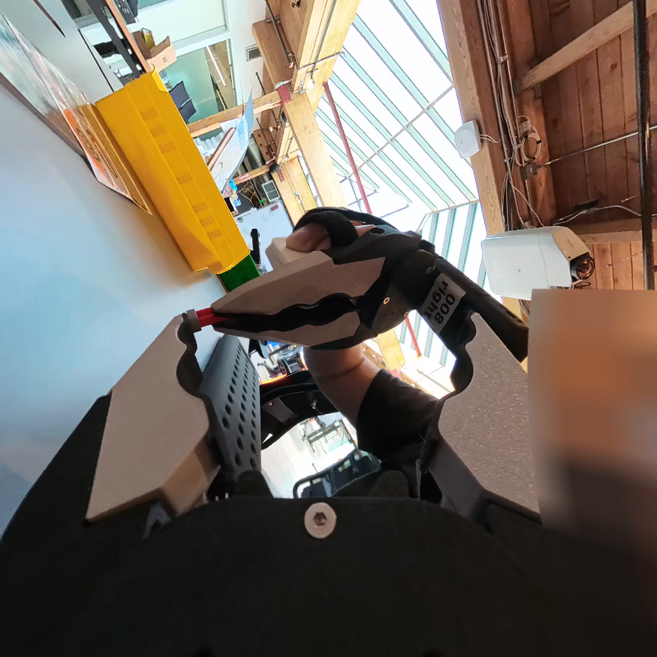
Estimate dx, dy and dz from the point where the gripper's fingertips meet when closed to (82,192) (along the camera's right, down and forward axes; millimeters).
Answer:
(-211, -102, 84)

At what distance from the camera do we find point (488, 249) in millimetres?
2332

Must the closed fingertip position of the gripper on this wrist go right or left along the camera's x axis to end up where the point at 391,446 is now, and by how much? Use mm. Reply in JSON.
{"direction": "right", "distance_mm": 87}

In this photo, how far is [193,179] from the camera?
0.445 m

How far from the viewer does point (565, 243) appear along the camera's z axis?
1804 mm

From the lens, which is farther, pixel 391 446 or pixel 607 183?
pixel 607 183

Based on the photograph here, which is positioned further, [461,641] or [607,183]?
[607,183]

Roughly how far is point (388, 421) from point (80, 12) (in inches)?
268.28

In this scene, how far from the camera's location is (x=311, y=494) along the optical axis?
1.818 meters

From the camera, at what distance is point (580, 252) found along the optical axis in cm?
178.7

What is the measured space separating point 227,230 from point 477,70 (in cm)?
273.8

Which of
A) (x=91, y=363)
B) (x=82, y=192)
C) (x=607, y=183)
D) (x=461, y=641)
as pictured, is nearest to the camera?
(x=461, y=641)

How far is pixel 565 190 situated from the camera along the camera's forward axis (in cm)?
239.5

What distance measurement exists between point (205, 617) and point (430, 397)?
39.8 cm

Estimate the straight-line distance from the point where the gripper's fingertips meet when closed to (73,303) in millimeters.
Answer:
149

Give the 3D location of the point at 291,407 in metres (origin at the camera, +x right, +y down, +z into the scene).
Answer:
(-0.171, 0.367, 1.283)

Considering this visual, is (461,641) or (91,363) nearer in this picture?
(461,641)

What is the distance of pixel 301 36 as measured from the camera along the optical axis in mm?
4406

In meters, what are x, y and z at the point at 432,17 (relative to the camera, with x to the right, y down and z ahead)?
(1.465, -4.406, 3.902)

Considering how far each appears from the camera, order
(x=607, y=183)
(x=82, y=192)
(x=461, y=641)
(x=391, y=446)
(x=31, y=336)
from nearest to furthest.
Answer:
(x=461, y=641), (x=31, y=336), (x=82, y=192), (x=391, y=446), (x=607, y=183)

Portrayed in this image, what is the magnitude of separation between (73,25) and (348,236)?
31.80 inches

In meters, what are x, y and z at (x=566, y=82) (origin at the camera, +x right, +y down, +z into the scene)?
(1.779, -1.832, 2.057)

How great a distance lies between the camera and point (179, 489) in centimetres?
6.2

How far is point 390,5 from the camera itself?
163.59 inches

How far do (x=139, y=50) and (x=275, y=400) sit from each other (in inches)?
106.62

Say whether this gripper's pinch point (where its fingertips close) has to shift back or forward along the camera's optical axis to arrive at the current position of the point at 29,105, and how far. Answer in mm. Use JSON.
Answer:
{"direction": "forward", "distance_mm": 66}

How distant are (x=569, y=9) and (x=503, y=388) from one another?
10.626 ft
